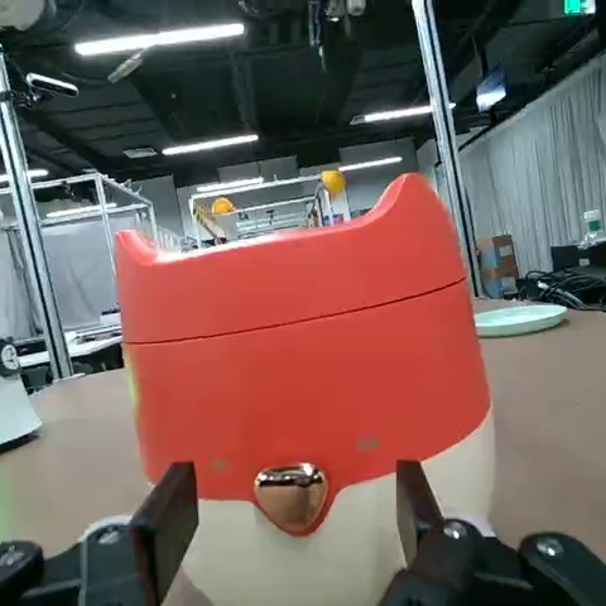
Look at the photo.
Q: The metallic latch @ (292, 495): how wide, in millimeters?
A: 25 mm
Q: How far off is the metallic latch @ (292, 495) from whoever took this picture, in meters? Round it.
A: 0.17 m
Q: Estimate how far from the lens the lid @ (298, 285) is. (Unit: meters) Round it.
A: 0.17 m
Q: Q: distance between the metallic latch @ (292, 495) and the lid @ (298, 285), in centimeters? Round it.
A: 7 cm
